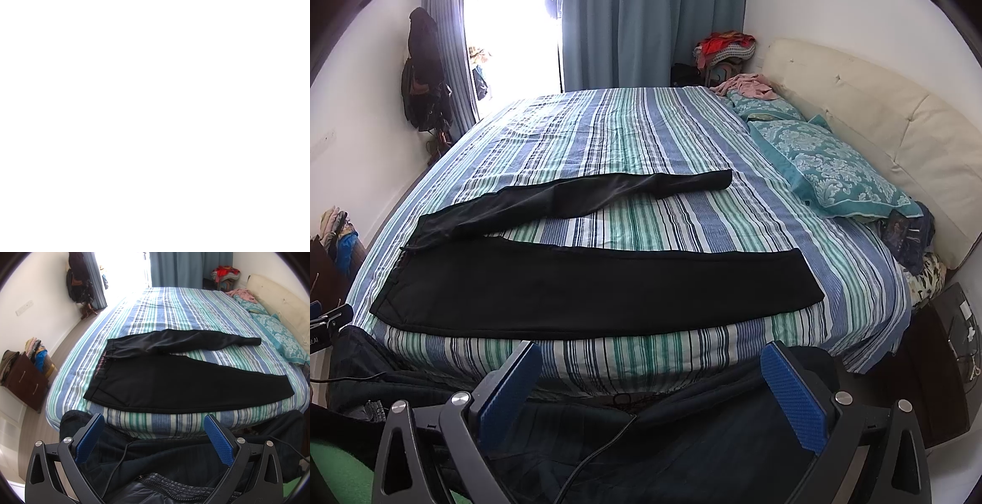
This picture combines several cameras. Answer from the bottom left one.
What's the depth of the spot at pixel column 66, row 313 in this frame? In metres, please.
About 1.542m.
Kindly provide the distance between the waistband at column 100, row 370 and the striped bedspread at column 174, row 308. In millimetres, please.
About 732mm.
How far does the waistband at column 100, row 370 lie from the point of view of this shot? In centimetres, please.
About 43.0cm.
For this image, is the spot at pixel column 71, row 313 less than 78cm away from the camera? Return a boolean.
False
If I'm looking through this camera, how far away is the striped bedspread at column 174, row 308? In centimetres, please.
About 79.5cm.
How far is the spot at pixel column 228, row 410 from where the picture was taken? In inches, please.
About 12.1in.
